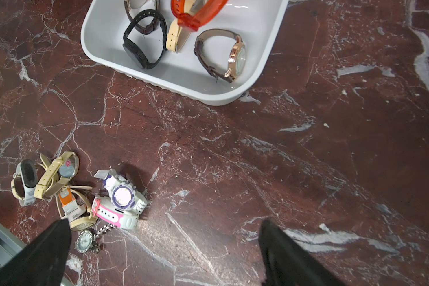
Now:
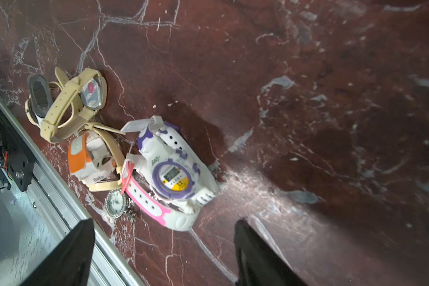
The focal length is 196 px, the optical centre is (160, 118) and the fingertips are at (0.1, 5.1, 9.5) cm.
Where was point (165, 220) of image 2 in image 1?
[120, 222]
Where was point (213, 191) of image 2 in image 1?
[145, 203]
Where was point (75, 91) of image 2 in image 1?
[59, 164]
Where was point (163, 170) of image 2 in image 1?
[118, 192]
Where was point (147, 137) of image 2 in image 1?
[108, 178]
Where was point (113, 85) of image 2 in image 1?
[83, 159]
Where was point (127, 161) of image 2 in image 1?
[95, 199]
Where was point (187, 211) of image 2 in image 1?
[132, 214]
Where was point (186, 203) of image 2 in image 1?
[131, 211]
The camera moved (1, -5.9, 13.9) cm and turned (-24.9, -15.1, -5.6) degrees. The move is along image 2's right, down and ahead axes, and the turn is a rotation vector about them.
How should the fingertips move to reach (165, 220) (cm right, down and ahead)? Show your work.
Same point in image 1: (120, 222)
Lens distortion: small
Without the rotation = (120, 222) rotated by (24.9, 15.1, 5.6) degrees = (170, 126)
Disparity in y = 126 − 220 = -94 px
Pixels from centre = 126 − 118 = 8 px
Depth = (focal length × move down − pixels from centre × move ahead) / disparity = (196 × (-5.9) − 8 × 13.9) / (-94) = (-1156.4 − 111.2) / (-94) = -1267.6 / (-94) = 13.5 cm
Right of the camera ≈ 0.4 cm
Down from the camera ≈ 6.5 cm
Offset = (right, down, depth) − fingertips = (0.4, 6.5, 13.5) − (0.1, 5.1, 9.5) = (0.3, 1.4, 4.0) cm
Would the fingertips close on that exact spot? no
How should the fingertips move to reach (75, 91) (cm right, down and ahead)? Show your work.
Same point in image 1: (59, 164)
Lens distortion: small
Without the rotation = (59, 164) rotated by (24.9, 15.1, 5.6) degrees = (119, 70)
Disparity in x = 119 − 75 = 44 px
Pixels from centre = 119 − 160 = -41 px
Depth = (focal length × move right − pixels from centre × move ahead) / disparity = (196 × 1 − (-41) × 13.9) / 44 = (196 − (-569.9)) / 44 = 765.9 / 44 = 17.4 cm
Right of the camera ≈ -7.6 cm
Down from the camera ≈ -2.2 cm
Offset = (right, down, depth) − fingertips = (-7.6, -2.2, 17.4) − (0.1, 5.1, 9.5) = (-7.7, -7.3, 7.9) cm
Would the fingertips close on that exact spot? no
